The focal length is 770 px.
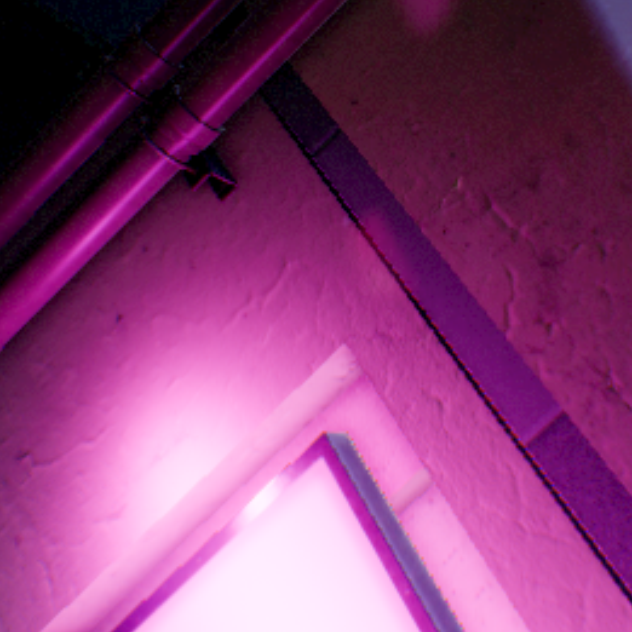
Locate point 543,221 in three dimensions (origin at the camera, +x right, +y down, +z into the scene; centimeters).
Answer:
(70, -29, 232)

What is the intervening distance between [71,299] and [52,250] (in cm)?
46

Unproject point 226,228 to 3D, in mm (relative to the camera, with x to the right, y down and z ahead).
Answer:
(-333, -353, 3004)

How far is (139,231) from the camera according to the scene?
10.7 ft

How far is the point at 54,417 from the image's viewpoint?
3316 mm

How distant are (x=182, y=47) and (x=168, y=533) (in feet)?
5.86

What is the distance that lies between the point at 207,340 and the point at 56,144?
98 centimetres

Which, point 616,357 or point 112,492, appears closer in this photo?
point 616,357

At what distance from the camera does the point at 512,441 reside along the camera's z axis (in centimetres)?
230

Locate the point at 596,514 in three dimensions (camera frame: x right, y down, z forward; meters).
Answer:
(0.75, 0.50, 2.15)

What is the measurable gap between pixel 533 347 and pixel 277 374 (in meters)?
0.90

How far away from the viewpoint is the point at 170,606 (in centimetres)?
296

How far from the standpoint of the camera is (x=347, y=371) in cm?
283

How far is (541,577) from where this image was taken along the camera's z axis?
221 centimetres

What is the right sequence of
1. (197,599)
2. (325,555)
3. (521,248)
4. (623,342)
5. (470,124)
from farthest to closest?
1. (197,599)
2. (325,555)
3. (470,124)
4. (521,248)
5. (623,342)

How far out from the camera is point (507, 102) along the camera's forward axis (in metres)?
2.43

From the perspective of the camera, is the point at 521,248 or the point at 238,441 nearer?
the point at 521,248

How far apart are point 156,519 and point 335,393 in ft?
2.39

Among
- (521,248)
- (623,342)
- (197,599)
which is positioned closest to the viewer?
(623,342)

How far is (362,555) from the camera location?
2597mm

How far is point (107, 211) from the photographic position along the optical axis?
114 inches

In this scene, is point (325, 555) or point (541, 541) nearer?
point (541, 541)

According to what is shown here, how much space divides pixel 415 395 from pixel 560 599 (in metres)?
0.66
